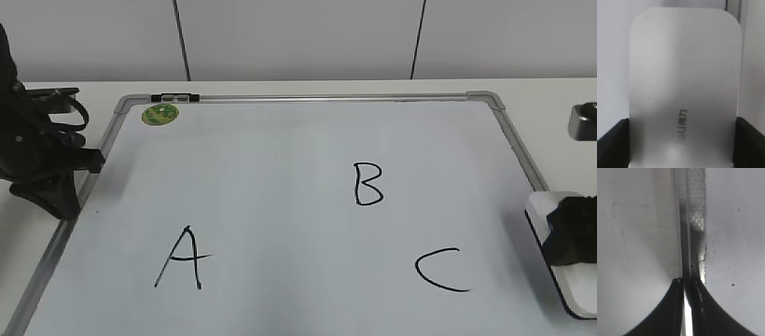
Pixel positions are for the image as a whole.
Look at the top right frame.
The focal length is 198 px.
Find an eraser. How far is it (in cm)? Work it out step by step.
Pixel: (684, 80)
Endpoints: (630, 100), (737, 100)
Size in pixels = 737 − 630 = 107 px
Physical size ≈ 5.8 cm
Depth = focal length × physical size ÷ size in pixels = 198 × 5.8 ÷ 107 = 10.7 cm
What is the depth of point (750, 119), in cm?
18.9
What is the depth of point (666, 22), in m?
0.104
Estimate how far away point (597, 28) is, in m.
0.181
